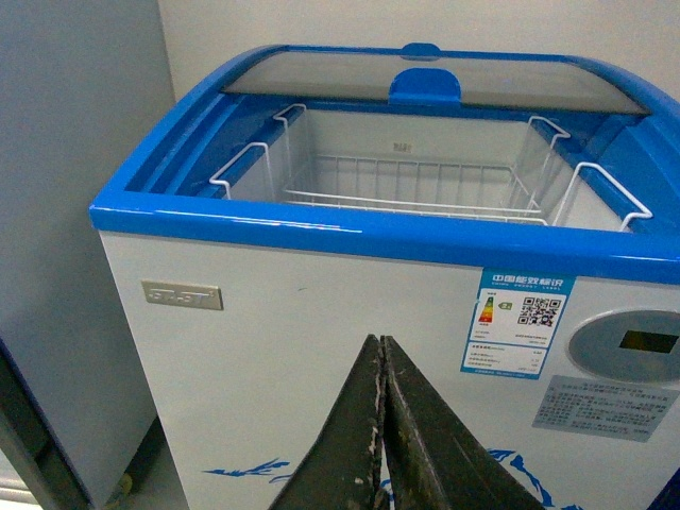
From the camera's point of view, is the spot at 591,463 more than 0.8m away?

Nope.

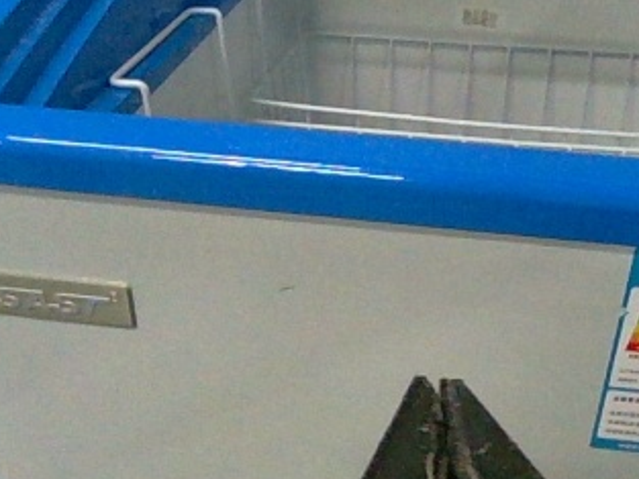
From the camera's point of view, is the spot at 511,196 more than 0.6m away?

Nope.

